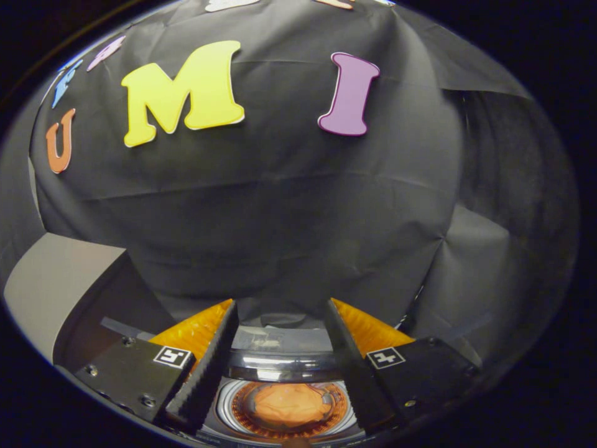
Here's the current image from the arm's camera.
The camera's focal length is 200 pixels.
Depth comparison of the point at [360, 236] and the point at [448, 259]: the farther is the point at [360, 236].
Depth comparison of the point at [353, 351] and the point at [406, 228]: the farther is the point at [406, 228].
Depth comparison of the point at [337, 329] and the point at [196, 270]: the farther is the point at [196, 270].
The distance from the camera to the point at [343, 223] comes out to 25.2 inches.
The actual distance between the point at [448, 259] and the point at [196, 270] is close to 35.5 inches.
The vector from the point at [360, 236] to the point at [353, 351] has a length of 23.5 inches.
